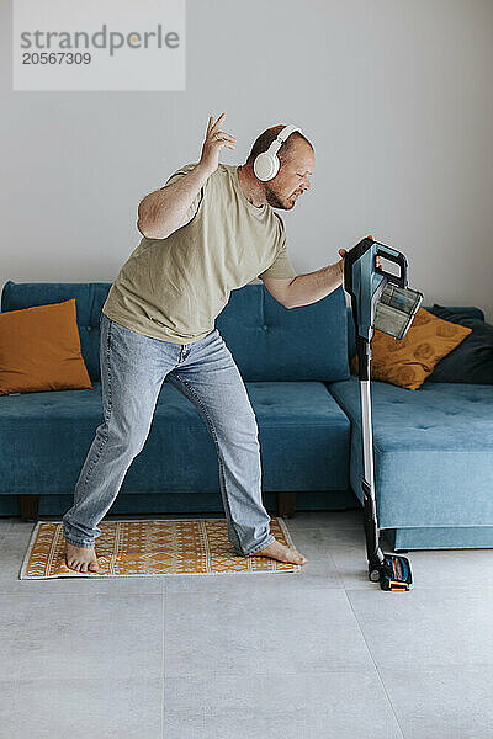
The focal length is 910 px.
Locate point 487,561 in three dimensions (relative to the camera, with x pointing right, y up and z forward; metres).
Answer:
(0.77, -0.61, 2.91)

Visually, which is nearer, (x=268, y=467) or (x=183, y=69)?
(x=268, y=467)

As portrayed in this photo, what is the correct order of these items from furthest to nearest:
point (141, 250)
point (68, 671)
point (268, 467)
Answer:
point (268, 467) → point (141, 250) → point (68, 671)

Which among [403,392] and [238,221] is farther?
[403,392]

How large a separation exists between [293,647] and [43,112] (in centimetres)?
263

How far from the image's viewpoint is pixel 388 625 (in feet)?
8.11

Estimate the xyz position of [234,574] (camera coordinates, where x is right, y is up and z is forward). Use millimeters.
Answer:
(-36, -631, 2797)

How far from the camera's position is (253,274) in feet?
8.78

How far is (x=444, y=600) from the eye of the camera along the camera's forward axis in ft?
8.61

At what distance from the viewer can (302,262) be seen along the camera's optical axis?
13.6ft

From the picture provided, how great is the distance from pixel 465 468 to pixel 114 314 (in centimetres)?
118

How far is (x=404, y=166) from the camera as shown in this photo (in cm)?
410

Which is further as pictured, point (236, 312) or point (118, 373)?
point (236, 312)

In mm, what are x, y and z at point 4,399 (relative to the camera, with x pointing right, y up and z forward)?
(-890, -111, 3344)

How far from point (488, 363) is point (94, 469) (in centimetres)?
176

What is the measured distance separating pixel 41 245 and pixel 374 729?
2733 millimetres

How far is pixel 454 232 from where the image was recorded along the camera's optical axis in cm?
417

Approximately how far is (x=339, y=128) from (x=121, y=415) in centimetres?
201

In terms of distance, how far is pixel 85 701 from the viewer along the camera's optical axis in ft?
6.79

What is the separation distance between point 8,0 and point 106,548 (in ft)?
7.85

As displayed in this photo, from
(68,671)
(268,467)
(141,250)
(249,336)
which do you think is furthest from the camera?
(249,336)

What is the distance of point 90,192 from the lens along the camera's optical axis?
4016 millimetres

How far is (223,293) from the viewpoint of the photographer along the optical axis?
2650 mm
